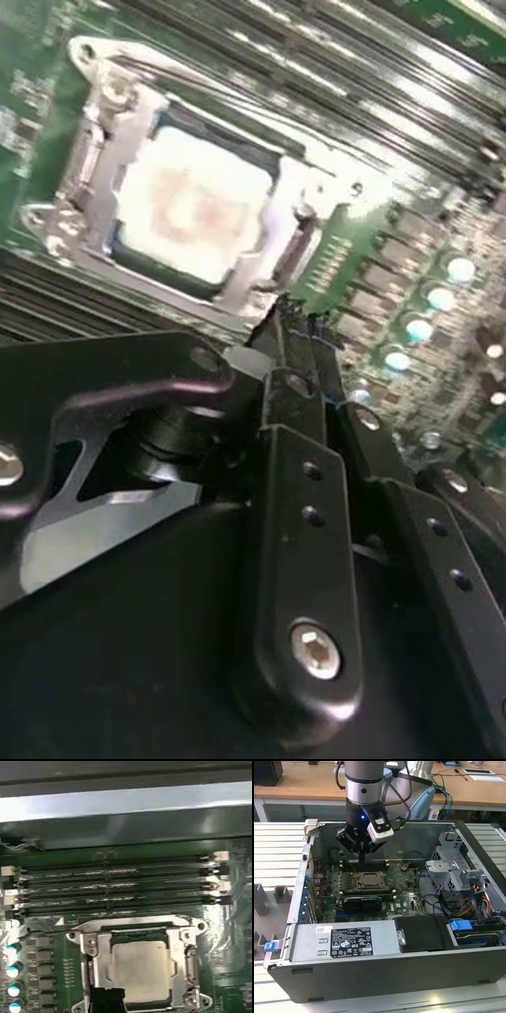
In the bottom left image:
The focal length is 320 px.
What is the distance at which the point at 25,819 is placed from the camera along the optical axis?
0.083 meters

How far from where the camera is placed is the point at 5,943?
225mm

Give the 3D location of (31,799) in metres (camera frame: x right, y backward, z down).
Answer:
(-0.025, -0.083, -0.024)

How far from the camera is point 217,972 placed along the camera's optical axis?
244mm

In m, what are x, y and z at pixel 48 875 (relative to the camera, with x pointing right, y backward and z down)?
(-0.057, -0.227, -0.009)

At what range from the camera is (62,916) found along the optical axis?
0.230 m

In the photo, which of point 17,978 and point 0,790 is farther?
point 17,978

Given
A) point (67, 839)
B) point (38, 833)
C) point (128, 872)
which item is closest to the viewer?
point (38, 833)

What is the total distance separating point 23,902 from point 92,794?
0.154 m

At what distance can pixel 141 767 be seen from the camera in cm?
8.5

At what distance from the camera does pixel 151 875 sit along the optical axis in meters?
0.236

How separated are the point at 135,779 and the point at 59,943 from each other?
0.169 metres

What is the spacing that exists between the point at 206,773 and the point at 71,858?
155 millimetres

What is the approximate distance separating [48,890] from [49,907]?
1.2 centimetres

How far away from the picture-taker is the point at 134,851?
234 millimetres

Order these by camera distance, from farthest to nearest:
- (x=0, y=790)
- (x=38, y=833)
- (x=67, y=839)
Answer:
(x=67, y=839)
(x=38, y=833)
(x=0, y=790)

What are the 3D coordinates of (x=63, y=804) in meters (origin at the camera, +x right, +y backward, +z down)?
(-0.017, -0.084, -0.022)

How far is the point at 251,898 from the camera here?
0.246 metres

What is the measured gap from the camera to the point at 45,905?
0.227 meters

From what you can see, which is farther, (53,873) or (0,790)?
(53,873)

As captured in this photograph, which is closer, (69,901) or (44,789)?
(44,789)

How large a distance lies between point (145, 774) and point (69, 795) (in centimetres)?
2.1

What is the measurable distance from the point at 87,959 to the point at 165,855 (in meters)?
0.094
